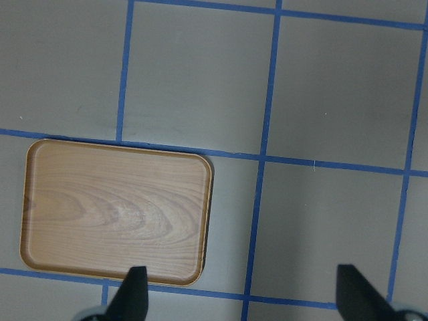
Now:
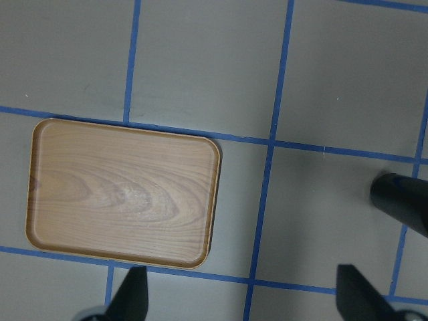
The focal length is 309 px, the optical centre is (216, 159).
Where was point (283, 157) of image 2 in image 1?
[274, 172]
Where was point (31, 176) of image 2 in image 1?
[26, 196]
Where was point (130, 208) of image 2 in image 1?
[123, 226]
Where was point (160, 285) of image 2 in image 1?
[155, 303]
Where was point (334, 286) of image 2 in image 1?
[329, 300]
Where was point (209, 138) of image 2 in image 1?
[201, 154]
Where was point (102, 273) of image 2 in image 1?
[97, 292]
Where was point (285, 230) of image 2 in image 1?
[279, 244]
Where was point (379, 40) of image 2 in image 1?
[364, 56]
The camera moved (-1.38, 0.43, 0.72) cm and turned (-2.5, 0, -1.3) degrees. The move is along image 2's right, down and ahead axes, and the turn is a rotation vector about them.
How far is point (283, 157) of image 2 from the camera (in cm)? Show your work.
In image 1: (274, 172)
Lens distortion: small
Corrected for the turn = (274, 172) rotated by (2.5, 0, 1.3) degrees = (274, 160)
Disparity in x = 274 - 283 = -9 px, too small to triangulate
Depth by eye ≈ 51.3 cm
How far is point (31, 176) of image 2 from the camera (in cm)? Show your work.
In image 1: (26, 196)
Lens distortion: small
Corrected for the turn = (26, 196) rotated by (2.5, 0, 1.3) degrees = (26, 178)
Disparity in x = 26 - 31 = -5 px, too small to triangulate
Depth by eye ≈ 51.9 cm
